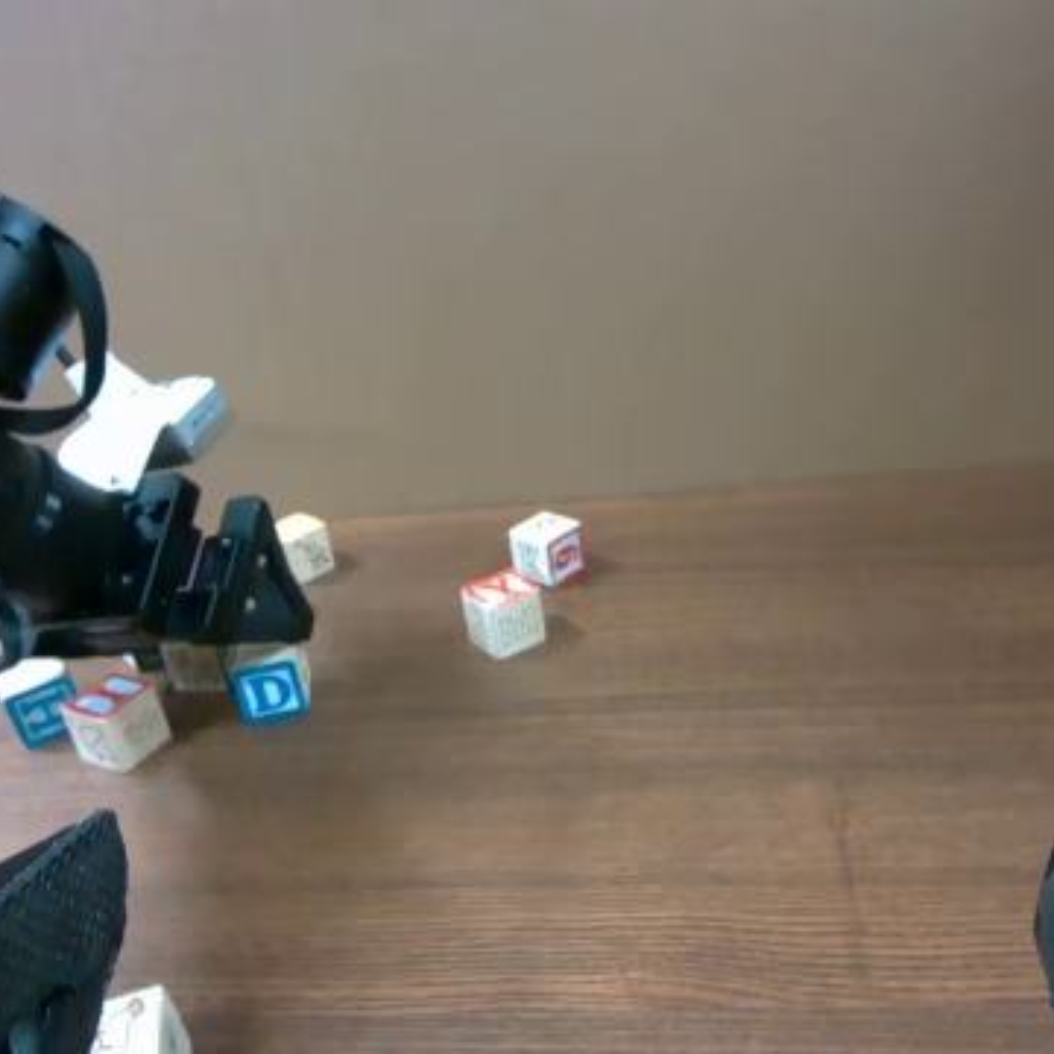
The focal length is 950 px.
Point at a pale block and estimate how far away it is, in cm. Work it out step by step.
Location: (505, 610)
Edge pixels: (495, 571), (514, 654)
Size in pixels = √((514 − 495)² + (654 − 571)²) = 85 px
Actual size ≈ 4.2 cm
Distance = focal length × actual size ÷ size in pixels = 950 × 4.2 ÷ 85 = 46.9 cm
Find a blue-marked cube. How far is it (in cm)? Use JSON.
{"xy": [36, 686], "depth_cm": 44.0}
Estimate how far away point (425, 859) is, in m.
0.353
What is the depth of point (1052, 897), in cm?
9.3
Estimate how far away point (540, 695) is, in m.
0.437
